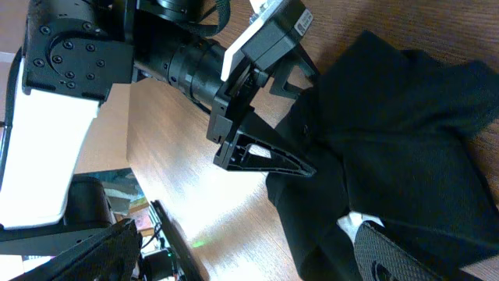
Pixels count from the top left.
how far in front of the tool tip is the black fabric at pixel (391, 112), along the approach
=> 12.9 centimetres.
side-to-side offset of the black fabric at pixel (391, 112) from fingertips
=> Right by 11.9 centimetres.
